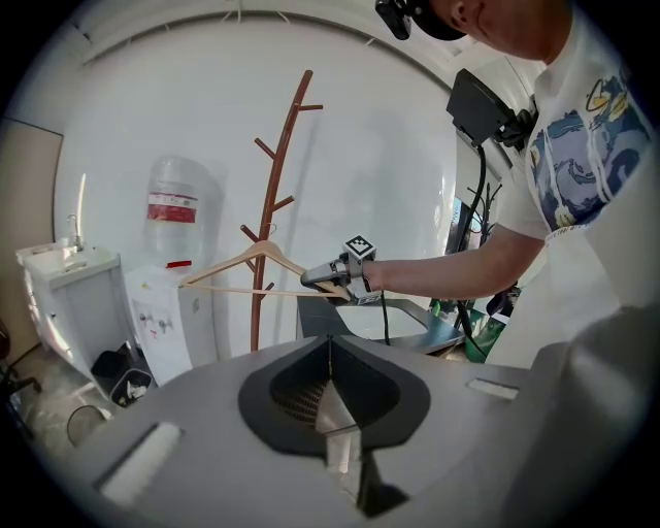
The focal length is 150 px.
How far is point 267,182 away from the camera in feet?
2.209

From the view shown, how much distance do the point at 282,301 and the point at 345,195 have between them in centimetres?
66.7

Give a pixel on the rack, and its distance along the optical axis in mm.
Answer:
[271,205], 458 mm

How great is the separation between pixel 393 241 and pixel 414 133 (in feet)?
2.589

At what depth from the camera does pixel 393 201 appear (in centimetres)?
86.4

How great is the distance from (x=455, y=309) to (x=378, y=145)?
2.012 meters

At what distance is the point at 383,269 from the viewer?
1.142 ft

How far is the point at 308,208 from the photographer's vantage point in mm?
753

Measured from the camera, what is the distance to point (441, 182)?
3.088 ft

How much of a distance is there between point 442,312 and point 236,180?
2.211m

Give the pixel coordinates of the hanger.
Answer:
[262, 248]

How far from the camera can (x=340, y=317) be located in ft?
2.181

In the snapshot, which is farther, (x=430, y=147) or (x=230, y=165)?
(x=430, y=147)

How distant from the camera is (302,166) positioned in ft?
2.302

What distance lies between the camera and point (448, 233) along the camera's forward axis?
104.5 cm

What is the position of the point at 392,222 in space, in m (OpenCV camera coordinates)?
(0.372, -0.243, 0.888)

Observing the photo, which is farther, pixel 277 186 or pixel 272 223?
pixel 272 223

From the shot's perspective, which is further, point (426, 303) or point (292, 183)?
point (426, 303)

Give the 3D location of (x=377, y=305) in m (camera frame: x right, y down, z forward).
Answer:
(0.278, 0.256, 0.877)
